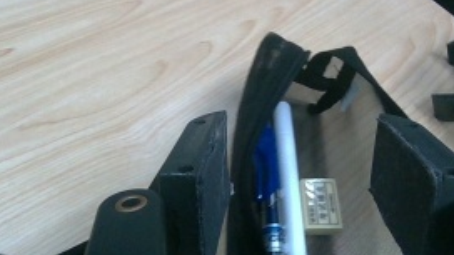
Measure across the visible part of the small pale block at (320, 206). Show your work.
Physical size ≈ 3.3 cm
Edges: (319, 179), (323, 234)
Size in pixels = √((323 - 319)² + (234 - 179)²) = 55 px
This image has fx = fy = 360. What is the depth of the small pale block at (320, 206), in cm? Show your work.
Distance from the camera = focal length · physical size / size in pixels = 360 · 3.3 / 55 = 21.6 cm
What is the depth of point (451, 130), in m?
0.304
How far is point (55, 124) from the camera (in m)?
0.212
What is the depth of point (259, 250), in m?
0.130
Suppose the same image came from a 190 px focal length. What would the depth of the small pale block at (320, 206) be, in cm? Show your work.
Distance from the camera = focal length · physical size / size in pixels = 190 · 3.3 / 55 = 11.4 cm
